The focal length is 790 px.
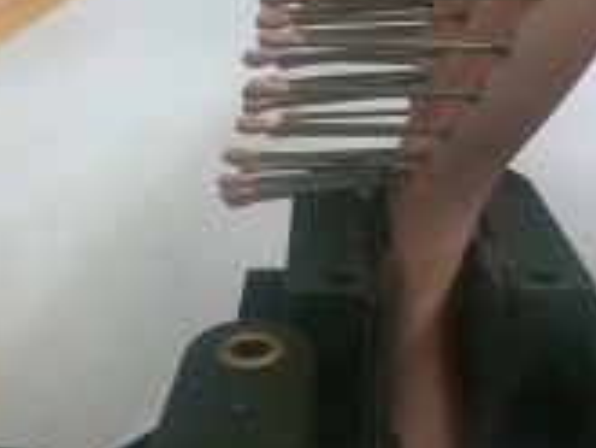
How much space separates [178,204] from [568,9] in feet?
1.03

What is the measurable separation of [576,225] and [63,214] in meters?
0.24

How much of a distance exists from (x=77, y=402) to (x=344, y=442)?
230 mm

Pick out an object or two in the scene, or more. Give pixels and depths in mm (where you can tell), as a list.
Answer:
- bristles (381, 1)
- handle (431, 381): 88 mm

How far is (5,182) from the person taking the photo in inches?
14.85

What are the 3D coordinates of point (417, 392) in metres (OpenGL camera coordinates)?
(0.014, -0.019, -0.089)

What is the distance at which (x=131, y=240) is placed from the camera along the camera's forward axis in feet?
1.16

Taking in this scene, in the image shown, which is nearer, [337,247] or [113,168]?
[337,247]

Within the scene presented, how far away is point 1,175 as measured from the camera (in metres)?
0.38

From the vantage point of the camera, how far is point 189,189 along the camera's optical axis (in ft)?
1.25

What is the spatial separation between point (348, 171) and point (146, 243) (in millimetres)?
272

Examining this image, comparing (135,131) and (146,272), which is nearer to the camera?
(146,272)

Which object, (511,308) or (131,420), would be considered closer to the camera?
(511,308)

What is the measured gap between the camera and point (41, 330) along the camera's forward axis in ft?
1.03

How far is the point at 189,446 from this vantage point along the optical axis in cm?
6.2

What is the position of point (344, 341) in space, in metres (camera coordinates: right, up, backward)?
(0.005, -0.012, -0.080)

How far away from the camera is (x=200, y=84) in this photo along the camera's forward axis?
1.479ft

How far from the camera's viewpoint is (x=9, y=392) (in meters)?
0.29
